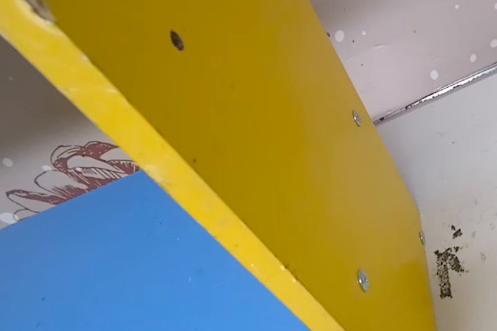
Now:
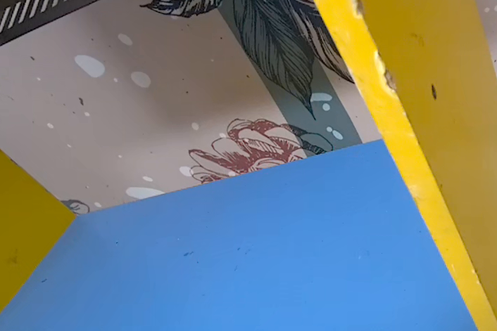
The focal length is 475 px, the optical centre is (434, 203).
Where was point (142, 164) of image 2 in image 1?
out of view
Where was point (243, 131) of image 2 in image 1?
[73, 158]
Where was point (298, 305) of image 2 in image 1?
out of view
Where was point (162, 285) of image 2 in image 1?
out of view
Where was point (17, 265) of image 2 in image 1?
out of view
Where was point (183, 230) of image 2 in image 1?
out of view
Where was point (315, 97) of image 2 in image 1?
hidden
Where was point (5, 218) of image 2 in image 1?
out of view
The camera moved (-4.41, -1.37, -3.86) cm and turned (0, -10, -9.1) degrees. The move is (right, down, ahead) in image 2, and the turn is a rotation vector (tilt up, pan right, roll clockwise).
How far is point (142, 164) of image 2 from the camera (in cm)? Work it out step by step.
Match in image 1: out of view, so can't triangulate
Depth by eye: about 71.3 cm
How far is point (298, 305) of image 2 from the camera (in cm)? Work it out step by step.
Match in image 1: out of view, so can't triangulate
Depth by eye: about 32.4 cm
